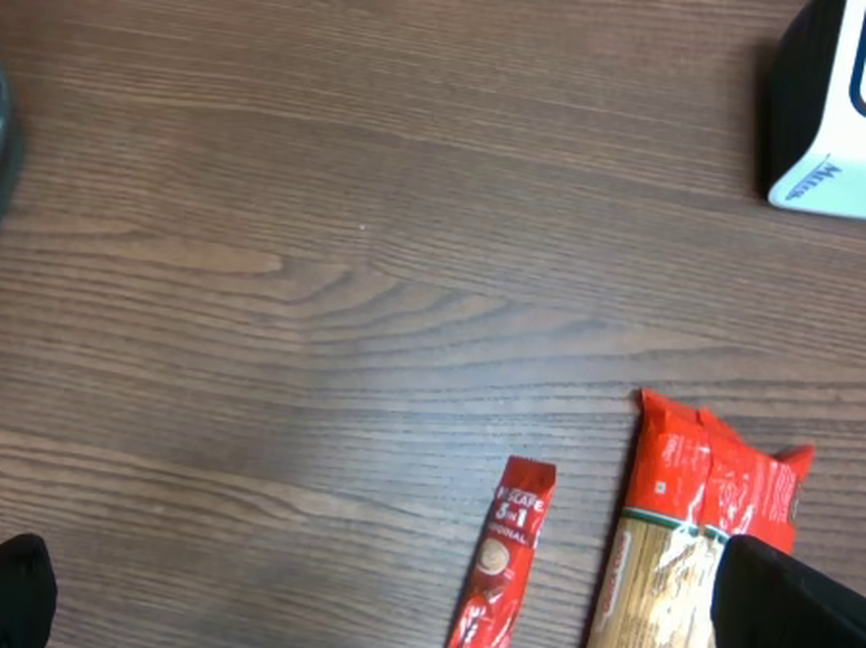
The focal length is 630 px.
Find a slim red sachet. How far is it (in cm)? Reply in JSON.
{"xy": [477, 647], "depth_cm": 30.5}
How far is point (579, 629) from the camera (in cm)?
31.9
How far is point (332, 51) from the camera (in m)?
0.386
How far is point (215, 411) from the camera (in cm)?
33.3
